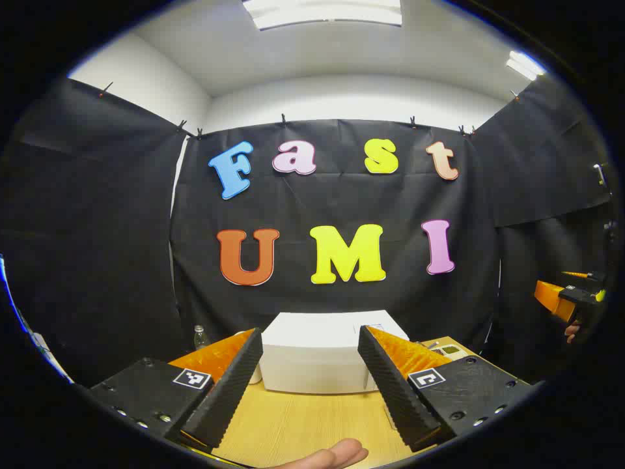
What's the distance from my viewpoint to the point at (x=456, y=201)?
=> The point at (x=456, y=201) sits about 0.901 m away.
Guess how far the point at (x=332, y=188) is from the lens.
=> That's 0.972 m.
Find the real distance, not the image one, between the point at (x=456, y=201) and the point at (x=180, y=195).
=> I get 1.480 m.
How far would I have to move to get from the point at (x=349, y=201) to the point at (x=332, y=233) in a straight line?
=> Roughly 0.192 m.
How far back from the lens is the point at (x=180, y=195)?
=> It's about 0.950 m away.
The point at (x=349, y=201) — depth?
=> Somewhere near 0.961 m.
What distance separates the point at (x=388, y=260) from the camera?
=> Around 0.894 m.
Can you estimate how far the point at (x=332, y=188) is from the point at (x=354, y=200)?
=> Around 0.125 m, point to point.
